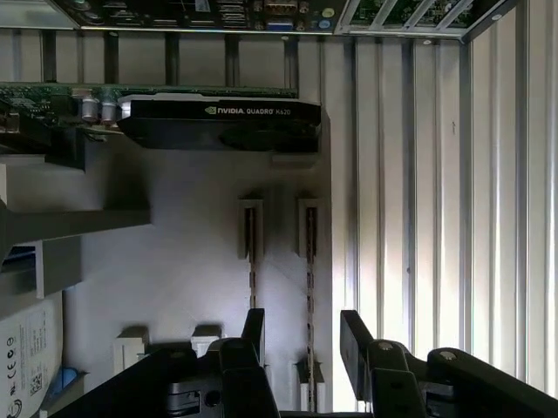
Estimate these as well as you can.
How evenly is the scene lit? Unevenly, with bright and shadowed areas
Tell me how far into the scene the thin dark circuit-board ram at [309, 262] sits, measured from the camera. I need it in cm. 22.0
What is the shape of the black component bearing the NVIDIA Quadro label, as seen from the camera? It appears as a long, narrow, roughly rectangular block.
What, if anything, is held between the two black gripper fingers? Nothing is held
